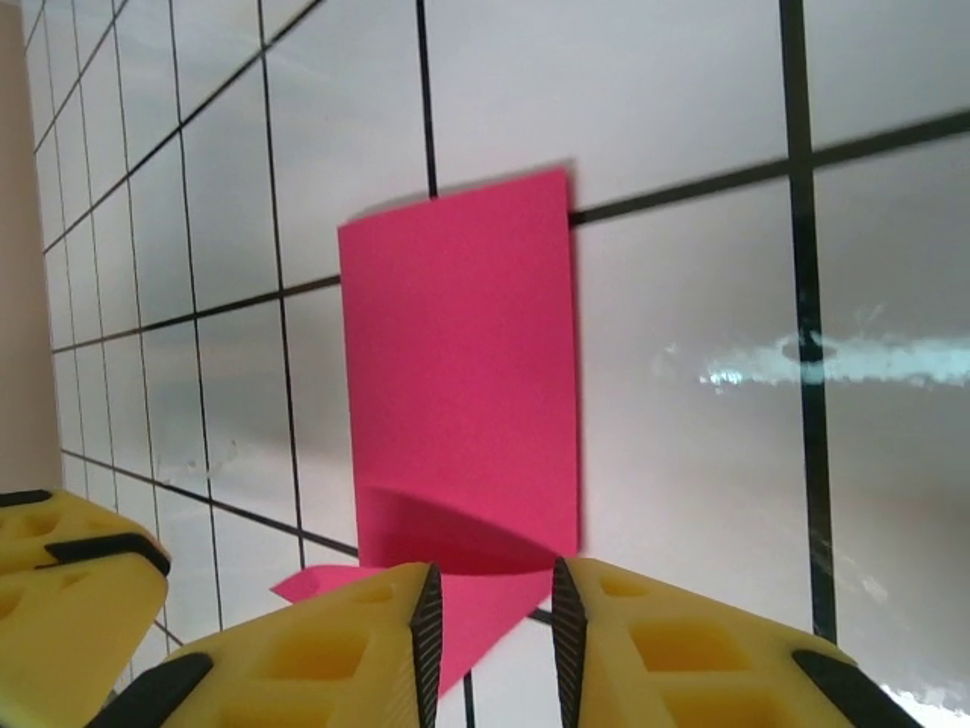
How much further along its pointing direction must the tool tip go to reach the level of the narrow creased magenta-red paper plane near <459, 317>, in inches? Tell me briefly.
3.6 inches.

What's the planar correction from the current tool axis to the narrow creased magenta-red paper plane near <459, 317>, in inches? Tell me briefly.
Translate 0.4 inches left and 0.4 inches up.

